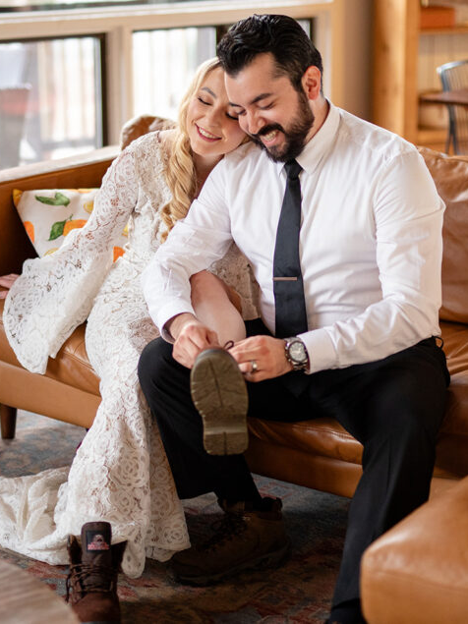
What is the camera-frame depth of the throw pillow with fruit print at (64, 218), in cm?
283.6
